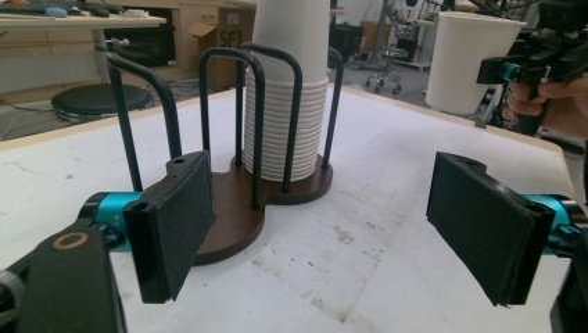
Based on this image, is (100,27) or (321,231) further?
(100,27)

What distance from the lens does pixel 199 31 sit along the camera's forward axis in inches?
100.49

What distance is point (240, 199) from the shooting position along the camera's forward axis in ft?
0.862

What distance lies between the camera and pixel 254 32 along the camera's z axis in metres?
0.250

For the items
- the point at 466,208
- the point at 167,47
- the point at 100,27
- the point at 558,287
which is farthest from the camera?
the point at 167,47

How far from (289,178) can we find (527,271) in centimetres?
21.0

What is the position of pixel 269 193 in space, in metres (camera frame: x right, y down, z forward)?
(-0.022, 0.024, 0.273)

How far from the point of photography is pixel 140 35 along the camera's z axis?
2416mm

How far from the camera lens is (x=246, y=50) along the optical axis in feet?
0.787

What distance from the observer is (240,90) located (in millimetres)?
277

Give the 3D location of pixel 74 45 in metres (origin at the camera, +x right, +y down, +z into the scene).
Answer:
(-1.290, -0.712, 1.749)

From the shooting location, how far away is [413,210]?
29.2 centimetres

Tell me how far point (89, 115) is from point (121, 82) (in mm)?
976

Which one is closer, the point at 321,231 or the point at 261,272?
the point at 261,272

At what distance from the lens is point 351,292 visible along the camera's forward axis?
20.2 centimetres

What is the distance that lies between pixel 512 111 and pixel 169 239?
0.423 m

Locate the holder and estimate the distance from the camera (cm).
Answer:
(229, 208), 24.9 cm

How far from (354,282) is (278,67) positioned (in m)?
0.172
